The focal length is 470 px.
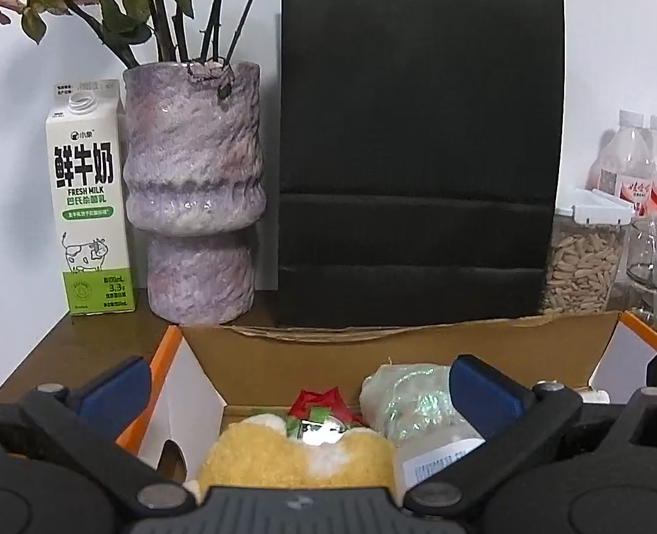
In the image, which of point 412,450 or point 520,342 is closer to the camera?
point 412,450

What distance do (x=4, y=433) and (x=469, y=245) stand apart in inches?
15.68

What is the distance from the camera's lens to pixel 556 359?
32.1 cm

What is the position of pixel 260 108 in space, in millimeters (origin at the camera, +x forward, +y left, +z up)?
(408, 62, 145)

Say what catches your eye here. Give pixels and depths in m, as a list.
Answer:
- black paper bag [420, 150]: 0.390 m
- milk carton [88, 200]: 0.403 m
- open cardboard box [399, 344]: 0.302 m
- yellow plush toy [299, 458]: 0.204 m
- red-and-green ornament [321, 405]: 0.264 m
- iridescent pouch [405, 398]: 0.252 m

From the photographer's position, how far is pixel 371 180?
15.65 inches

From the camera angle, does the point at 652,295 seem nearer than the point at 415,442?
No

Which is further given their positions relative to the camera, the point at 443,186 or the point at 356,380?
the point at 443,186

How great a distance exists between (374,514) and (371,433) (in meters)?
0.167

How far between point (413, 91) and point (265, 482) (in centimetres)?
32.0

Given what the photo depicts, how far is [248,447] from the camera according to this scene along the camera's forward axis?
0.209 m

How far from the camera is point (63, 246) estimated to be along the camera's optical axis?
0.410 metres

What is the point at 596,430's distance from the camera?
0.083 meters

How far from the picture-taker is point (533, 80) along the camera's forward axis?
0.361 metres

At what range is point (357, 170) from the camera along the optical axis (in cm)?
39.4

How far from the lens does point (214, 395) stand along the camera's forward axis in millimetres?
300

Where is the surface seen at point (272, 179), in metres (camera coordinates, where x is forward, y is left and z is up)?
(0.450, 0.055, 0.086)

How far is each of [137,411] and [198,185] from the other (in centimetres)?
27.6
